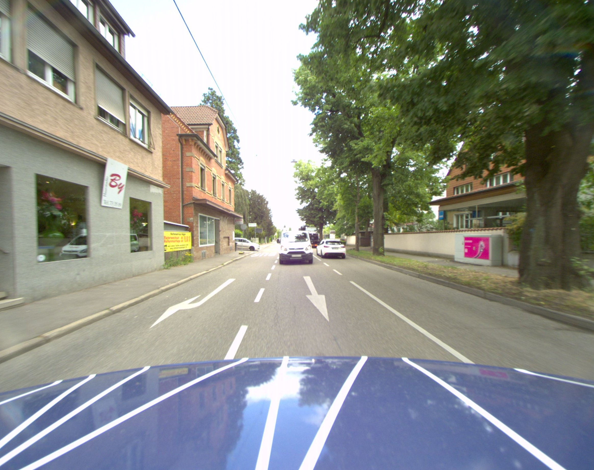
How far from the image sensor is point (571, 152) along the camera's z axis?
5024 mm

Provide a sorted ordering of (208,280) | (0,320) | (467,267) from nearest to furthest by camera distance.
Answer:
(0,320)
(208,280)
(467,267)

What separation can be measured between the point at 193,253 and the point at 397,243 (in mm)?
17727

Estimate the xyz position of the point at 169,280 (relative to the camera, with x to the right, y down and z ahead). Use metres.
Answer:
(-4.93, 1.75, 8.56)

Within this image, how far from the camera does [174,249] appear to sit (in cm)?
1179

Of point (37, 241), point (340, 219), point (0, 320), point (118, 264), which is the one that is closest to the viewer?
point (0, 320)

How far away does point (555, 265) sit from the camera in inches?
216

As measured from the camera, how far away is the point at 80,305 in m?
5.35

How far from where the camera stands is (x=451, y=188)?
93.3 ft

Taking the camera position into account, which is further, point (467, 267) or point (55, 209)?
point (467, 267)

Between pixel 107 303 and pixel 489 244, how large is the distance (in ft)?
49.8

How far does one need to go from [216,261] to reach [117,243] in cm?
804

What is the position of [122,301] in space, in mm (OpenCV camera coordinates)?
(-4594, 1733, 5781)

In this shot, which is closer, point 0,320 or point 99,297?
point 0,320

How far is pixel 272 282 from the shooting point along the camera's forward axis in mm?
8554

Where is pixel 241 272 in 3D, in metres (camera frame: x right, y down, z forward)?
(-2.82, 1.88, 11.33)

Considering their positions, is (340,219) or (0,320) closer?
(0,320)

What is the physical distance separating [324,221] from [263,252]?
21221mm

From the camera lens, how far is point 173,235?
11.7m

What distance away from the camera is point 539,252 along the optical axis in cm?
571

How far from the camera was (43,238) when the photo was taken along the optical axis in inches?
218

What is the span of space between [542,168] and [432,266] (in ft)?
23.7

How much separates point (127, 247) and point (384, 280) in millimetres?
9712
